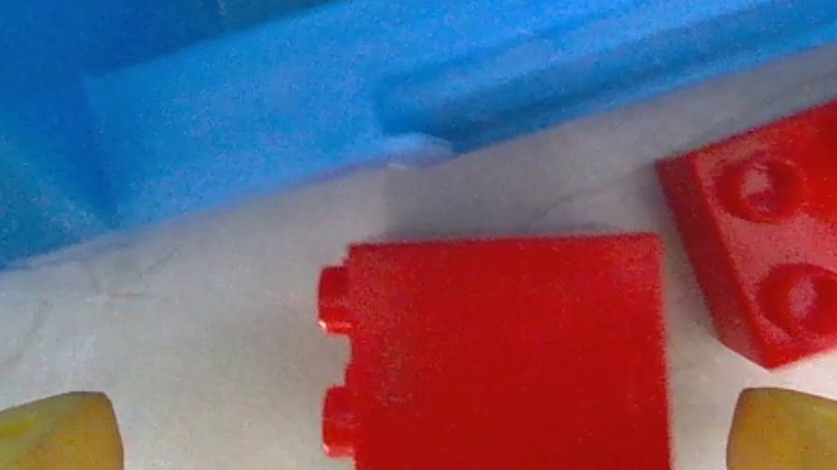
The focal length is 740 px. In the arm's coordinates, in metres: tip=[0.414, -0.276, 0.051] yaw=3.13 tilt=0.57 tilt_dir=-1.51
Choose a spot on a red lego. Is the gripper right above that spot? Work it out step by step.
Red lego: at (493, 367)
Spot straight below the gripper: (422, 432)
Gap right in the image ≈ 0.009 m
Gap up in the image ≈ 0.009 m
Image right, in the arm's axes = (cos(yaw), sin(yaw)) = (cos(3.13), sin(3.13)) = (-1.000, 0.012)
Image up, in the arm's axes = (-sin(yaw), cos(yaw)) = (-0.012, -1.000)
Move = gap right × image right + gap up × image up = 0.009 × (-1.000, 0.012) + 0.009 × (-0.012, -1.000) = (-0.009, -0.009) m
New position = tip + move = (0.414, -0.276) + (-0.009, -0.009) = (0.405, -0.285) m
Length of the move = √((-0.009)² + (-0.009)²) = 0.013 m
Lined up (within 0.02 m)? 0.013 < 0.02, so yes
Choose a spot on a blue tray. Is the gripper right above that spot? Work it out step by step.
Blue tray: at (579, 40)
Spot straight below the gripper: (422, 432)
Gap right in the image ≈ 0.017 m
Gap up in the image ≈ 0.043 m
Image right, in the arm's axes = (cos(yaw), sin(yaw)) = (cos(3.13), sin(3.13)) = (-1.000, 0.012)
Image up, in the arm's axes = (-sin(yaw), cos(yaw)) = (-0.012, -1.000)
Move = gap right × image right + gap up × image up = 0.017 × (-1.000, 0.012) + 0.043 × (-0.012, -1.000) = (-0.018, -0.043) m
New position = tip + move = (0.414, -0.276) + (-0.018, -0.043) = (0.396, -0.319) m
Length of the move = √((-0.018)² + (-0.043)²) = 0.047 m
Lined up (within 0.02 m)? 0.047 ≥ 0.02, so no
